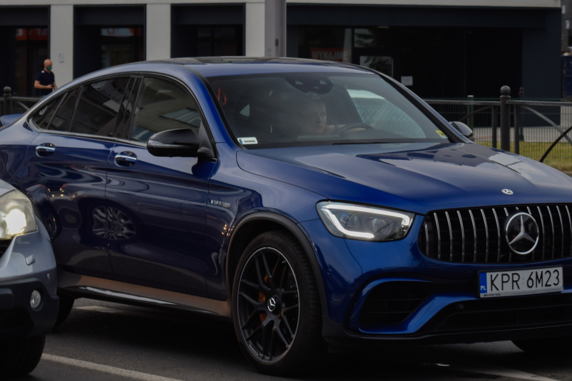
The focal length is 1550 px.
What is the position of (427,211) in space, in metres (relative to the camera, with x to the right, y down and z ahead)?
(0.68, 0.10, 7.42)

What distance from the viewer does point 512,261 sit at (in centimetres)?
758

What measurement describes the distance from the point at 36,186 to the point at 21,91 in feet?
107

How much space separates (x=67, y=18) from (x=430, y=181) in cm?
3280

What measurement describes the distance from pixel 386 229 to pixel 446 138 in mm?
1605

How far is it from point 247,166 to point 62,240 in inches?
67.5

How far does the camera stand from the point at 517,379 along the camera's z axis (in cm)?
789

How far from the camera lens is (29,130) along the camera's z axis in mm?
9833

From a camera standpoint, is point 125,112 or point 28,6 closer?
point 125,112

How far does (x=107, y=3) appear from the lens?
127 feet

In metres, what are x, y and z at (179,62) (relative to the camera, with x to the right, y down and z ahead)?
(-0.63, -0.76, 9.18)

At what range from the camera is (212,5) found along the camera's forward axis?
37.7 meters

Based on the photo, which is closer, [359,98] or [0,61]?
[359,98]

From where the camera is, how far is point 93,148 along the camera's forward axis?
29.9ft

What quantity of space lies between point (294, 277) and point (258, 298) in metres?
0.34

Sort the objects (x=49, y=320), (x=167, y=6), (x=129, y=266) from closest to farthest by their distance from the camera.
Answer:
1. (x=49, y=320)
2. (x=129, y=266)
3. (x=167, y=6)

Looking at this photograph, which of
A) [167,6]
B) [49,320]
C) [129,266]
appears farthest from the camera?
[167,6]

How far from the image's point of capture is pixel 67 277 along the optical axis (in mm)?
9255

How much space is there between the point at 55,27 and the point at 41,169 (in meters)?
30.8

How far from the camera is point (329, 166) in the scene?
780 centimetres

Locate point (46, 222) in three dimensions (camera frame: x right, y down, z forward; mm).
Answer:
(-1445, 194, 9372)

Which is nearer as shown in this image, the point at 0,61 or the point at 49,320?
the point at 49,320

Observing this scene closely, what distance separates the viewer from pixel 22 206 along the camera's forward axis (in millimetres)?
7382
